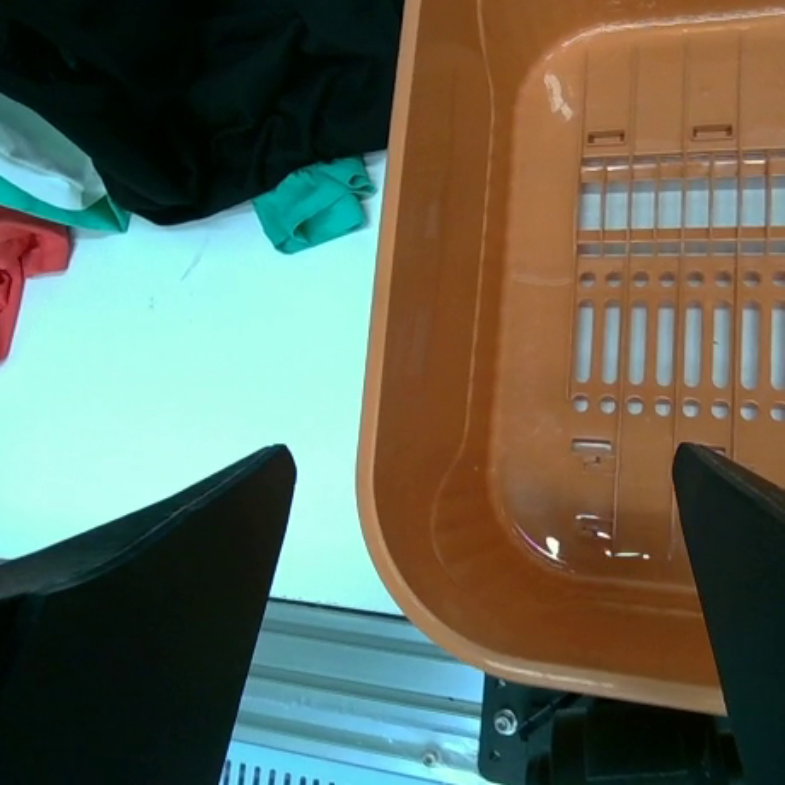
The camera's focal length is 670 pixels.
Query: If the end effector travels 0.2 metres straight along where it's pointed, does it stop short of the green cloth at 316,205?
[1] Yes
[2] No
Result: 1
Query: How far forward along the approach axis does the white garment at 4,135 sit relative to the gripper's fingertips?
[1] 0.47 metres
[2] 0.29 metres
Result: 2
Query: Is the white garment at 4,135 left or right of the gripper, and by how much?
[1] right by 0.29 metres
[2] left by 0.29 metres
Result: 2
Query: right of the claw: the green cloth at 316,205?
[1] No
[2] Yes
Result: 1
